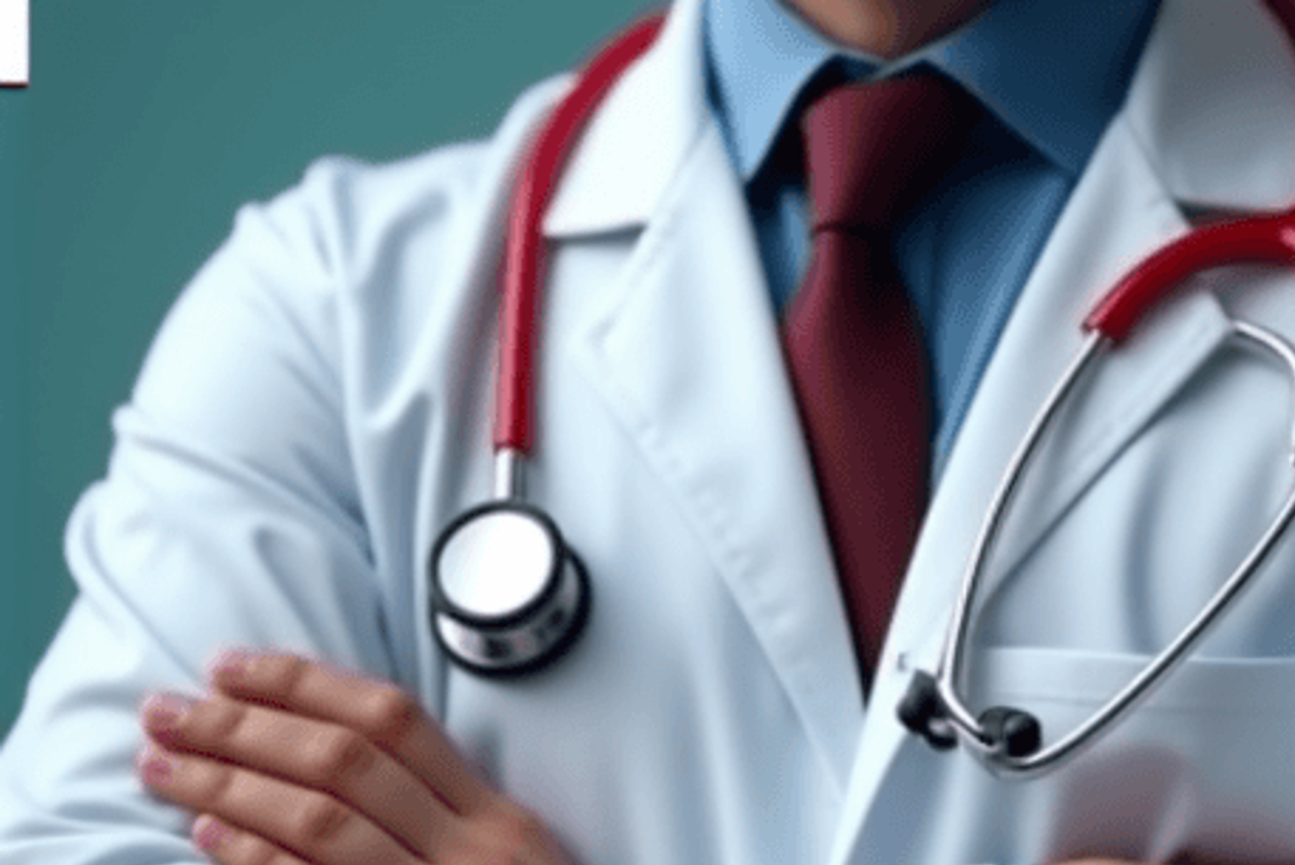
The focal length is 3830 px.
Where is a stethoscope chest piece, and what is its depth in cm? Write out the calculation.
Pixel: (505, 588)
Opposite edges: (494, 500), (517, 673)
Span in pixels = sqrt((517 - 494)^2 + (673 - 500)^2) = 175 px
Physical span ≈ 4.9 cm
Distance = focal length * physical span / span in pixels = 3830 * 4.9 / 175 = 107.2 cm
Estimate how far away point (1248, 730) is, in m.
1.05
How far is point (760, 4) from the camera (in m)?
1.16
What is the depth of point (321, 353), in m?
1.13
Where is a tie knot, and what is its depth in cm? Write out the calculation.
Pixel: (879, 148)
Opposite edges: (811, 202), (962, 89)
Span in pixels = sqrt((962 - 811)^2 + (202 - 89)^2) = 189 px
Physical span ≈ 5.5 cm
Distance = focal length * physical span / span in pixels = 3830 * 5.5 / 189 = 111.5 cm
